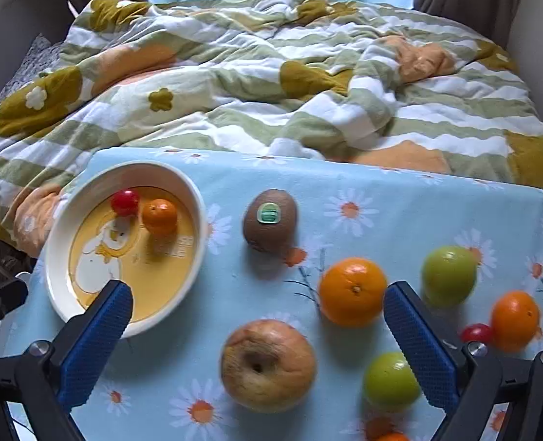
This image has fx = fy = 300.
> Hey, which is nearer the camera, pixel (34,245) or the cream bowl seen at (60,248)?
the cream bowl seen at (60,248)
> From this vantage point, how far off is the small orange seen at (159,216)?
279 millimetres
> How far into the scene is the wrinkled apple seen at (267,364), counting from the camera?
187 millimetres
> How far into the scene is the red cherry tomato seen at (124,201), counting from the camera?
301 millimetres
> How distant is the cream bowl seen at (60,248) from the kiwi seen at (271,219)?
250 millimetres
> depth of the kiwi seen at (271,219)
267 millimetres
> Depth to pixel (465,204), please.
292 millimetres
